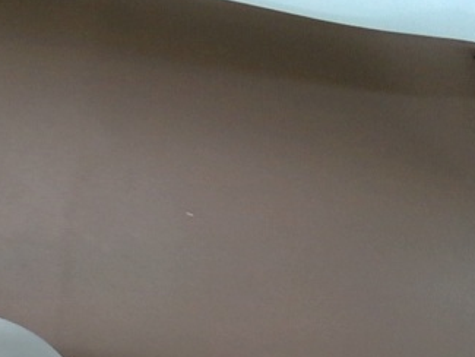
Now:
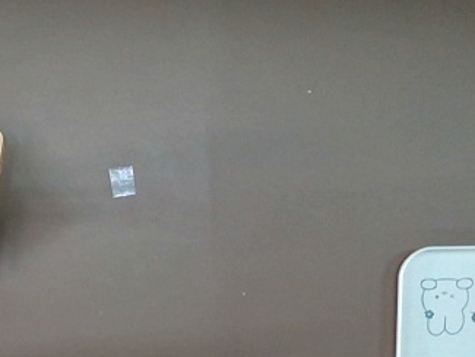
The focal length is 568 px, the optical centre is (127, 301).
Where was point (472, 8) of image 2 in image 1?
[378, 154]
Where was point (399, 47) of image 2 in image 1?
[296, 182]
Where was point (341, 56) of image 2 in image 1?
[230, 180]
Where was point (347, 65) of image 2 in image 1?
[236, 191]
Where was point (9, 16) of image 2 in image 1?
out of view
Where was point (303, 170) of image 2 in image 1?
[170, 303]
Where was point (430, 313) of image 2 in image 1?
out of view
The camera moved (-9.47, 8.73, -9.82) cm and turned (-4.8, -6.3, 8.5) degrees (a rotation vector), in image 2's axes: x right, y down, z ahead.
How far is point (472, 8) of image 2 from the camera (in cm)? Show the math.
In image 1: (378, 154)
Lens distortion: too large to triangulate
Estimated depth ≈ 58.5 cm
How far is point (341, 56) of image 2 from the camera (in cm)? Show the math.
In image 1: (230, 180)
Lens distortion: small
Without the rotation = (230, 180) rotated by (4.8, 6.3, -8.5) degrees = (275, 106)
Shift in x = 275 - 341 = -66 px
Pixels from centre = 275 - 127 = 148 px
Depth = (focal length × move right - pixels from centre × move ahead) / shift = (568 × (-9.47) - 148 × (-9.82)) / (-66) = (-5378.96 - (-1453.36)) / (-66) = -3925.6 / (-66) = 59.5 cm
